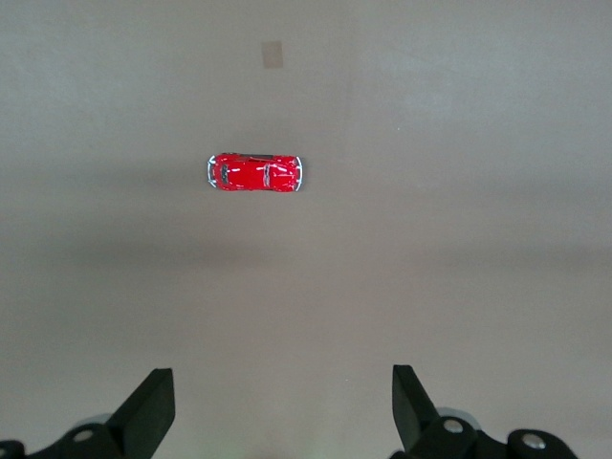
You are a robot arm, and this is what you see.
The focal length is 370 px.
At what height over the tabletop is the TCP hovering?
about 0.344 metres
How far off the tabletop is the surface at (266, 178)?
about 0.030 metres
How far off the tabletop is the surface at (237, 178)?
about 0.031 metres
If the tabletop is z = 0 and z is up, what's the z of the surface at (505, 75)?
about 0.000 metres
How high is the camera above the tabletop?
about 0.482 metres
